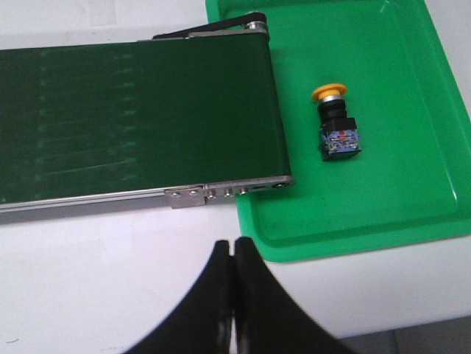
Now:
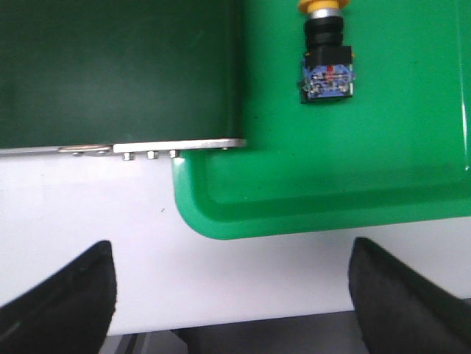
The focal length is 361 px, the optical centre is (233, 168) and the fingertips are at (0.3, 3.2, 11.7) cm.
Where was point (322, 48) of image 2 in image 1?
[334, 119]
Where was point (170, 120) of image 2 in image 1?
[242, 165]
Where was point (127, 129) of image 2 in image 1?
[213, 173]
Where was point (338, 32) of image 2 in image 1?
[343, 109]
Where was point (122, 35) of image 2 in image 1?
[204, 112]
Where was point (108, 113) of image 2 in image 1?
[199, 163]
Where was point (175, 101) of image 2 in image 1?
[244, 152]
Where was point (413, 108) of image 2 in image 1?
[406, 160]
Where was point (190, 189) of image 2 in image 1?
[252, 226]
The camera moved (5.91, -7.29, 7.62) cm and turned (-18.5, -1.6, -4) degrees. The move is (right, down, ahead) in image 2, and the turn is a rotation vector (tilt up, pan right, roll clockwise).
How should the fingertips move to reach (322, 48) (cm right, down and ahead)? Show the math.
Same point in image 1: (334, 119)
Lens distortion: small
Corrected for the turn = (334, 119) rotated by (18.5, 1.6, 4) degrees = (364, -2)
Shift in y = -2 - 48 = -50 px
Pixels from centre = -2 - 168 = -170 px
Depth = (focal length * move down - pixels from centre * move ahead) / shift = (361 * (-7.29) - (-170) * 7.62) / (-50) = (-2631.69 - (-1295.4)) / (-50) = -1336.29 / (-50) = 26.7 cm
Right of the camera = (x - centre x) * depth / focal length = (322 - 233) * 26.7 / 361 = 6.6 cm
Down from the camera = (y - centre y) * depth / focal length = (48 - 168) * 26.7 / 361 = -8.9 cm
From the fingertips = (right, down, depth) - fingertips = (6.6, -8.9, 26.7) - (0.3, 3.2, 11.7) = (6.3, -12.1, 15.0) cm
Would the fingertips close on that exact spot? no
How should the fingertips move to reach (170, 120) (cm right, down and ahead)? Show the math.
Same point in image 1: (242, 165)
Lens distortion: small
Corrected for the turn = (242, 165) rotated by (18.5, 1.6, 4) degrees = (257, 45)
Shift in x = 257 - 170 = 87 px
Pixels from centre = 257 - 233 = 24 px
Depth = (focal length * move right - pixels from centre * move ahead) / shift = (361 * 5.91 - 24 * 7.62) / 87 = (2133.51 - 182.88) / 87 = 1950.63 / 87 = 22.4 cm
Right of the camera = (x - centre x) * depth / focal length = (170 - 233) * 22.4 / 361 = -3.9 cm
Down from the camera = (y - centre y) * depth / focal length = (120 - 168) * 22.4 / 361 = -3.0 cm
From the fingertips = (right, down, depth) - fingertips = (-3.9, -3.0, 22.4) - (0.3, 3.2, 11.7) = (-4.2, -6.2, 10.7) cm
Would the fingertips close on that exact spot? no
